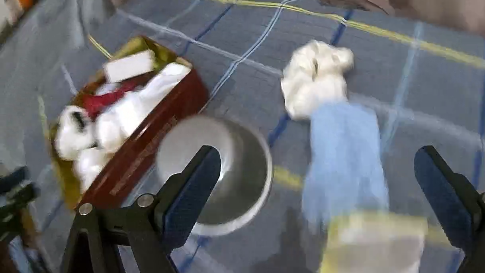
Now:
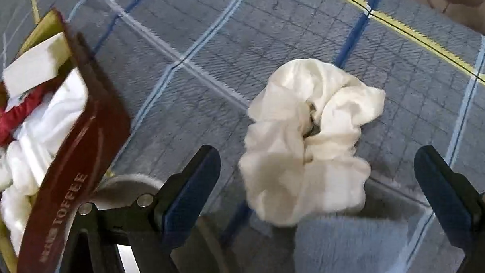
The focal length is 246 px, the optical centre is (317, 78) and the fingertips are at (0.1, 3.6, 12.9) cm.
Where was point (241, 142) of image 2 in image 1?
[280, 89]
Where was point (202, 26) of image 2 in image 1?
[250, 42]
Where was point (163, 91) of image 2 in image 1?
[231, 73]
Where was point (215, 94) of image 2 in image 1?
[263, 71]
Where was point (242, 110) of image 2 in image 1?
[279, 76]
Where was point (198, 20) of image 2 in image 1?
[246, 39]
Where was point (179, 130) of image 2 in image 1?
[243, 88]
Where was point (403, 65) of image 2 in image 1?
[369, 44]
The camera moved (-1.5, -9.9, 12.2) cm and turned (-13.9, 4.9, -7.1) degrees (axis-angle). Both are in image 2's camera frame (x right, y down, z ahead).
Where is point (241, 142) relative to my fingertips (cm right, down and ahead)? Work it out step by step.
In image 1: (280, 89)
Lens distortion: small
With the camera's turn undone = (280, 89) rotated by (13.9, -4.9, 7.1) degrees = (260, 22)
Disparity in y = 22 − 142 = -120 px
Pixels from centre = 22 − 78 = -56 px
Depth = (focal length × move down − pixels from centre × move ahead) / disparity = (246 × (-9.9) − (-56) × 12.2) / (-120) = (-2435.4 − (-683.2)) / (-120) = -1752.2 / (-120) = 14.6 cm
Right of the camera ≈ -4.8 cm
Down from the camera ≈ 4.0 cm
From the fingertips = (right, down, depth) − fingertips = (-4.8, 4.0, 14.6) − (0.1, 3.6, 12.9) = (-4.9, 0.4, 1.7) cm
Between the fingers? no
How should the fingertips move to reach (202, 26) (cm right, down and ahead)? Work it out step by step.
In image 1: (250, 42)
Lens distortion: large, but it mostly cancels out here
With the camera's turn undone = (250, 42) rotated by (13.9, -4.9, 7.1) degrees = (230, -35)
Disparity in y = -35 − 26 = -61 px
Pixels from centre = -35 − 78 = -113 px
Depth = (focal length × move down − pixels from centre × move ahead) / disparity = (246 × (-9.9) − (-113) × 12.2) / (-61) = (-2435.4 − (-1378.6)) / (-61) = -1056.8 / (-61) = 17.3 cm
Right of the camera ≈ -8.8 cm
Down from the camera ≈ -4.1 cm
From the fingertips = (right, down, depth) − fingertips = (-8.8, -4.1, 17.3) − (0.1, 3.6, 12.9) = (-8.9, -7.7, 4.4) cm
Between the fingers? no
